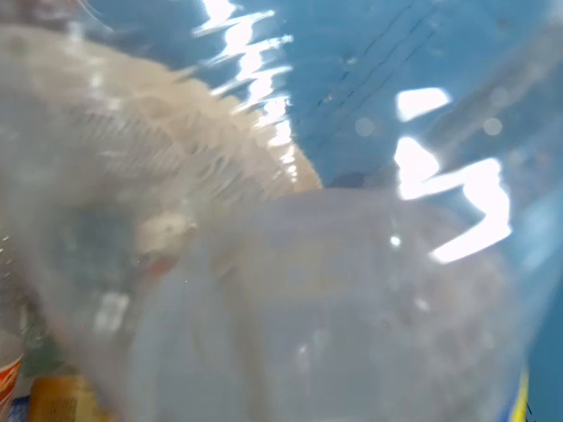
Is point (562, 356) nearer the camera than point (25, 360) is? no
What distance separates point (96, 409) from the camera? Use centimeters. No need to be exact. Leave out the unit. 27
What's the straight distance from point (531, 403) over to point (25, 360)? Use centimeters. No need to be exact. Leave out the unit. 65
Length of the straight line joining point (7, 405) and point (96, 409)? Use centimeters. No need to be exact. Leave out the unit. 4
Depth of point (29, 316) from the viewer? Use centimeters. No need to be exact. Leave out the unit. 27
